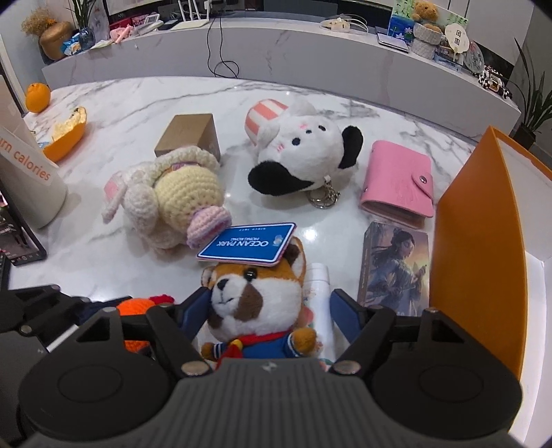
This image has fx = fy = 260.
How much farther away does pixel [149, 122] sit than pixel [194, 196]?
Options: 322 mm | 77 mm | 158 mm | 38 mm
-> 158 mm
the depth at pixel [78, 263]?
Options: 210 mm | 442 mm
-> 210 mm
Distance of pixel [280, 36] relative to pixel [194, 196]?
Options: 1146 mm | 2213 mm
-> 1146 mm
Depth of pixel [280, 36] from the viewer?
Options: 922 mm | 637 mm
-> 922 mm
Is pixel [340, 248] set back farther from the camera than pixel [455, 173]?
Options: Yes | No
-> No
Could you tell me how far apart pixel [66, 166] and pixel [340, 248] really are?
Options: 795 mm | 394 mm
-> 394 mm
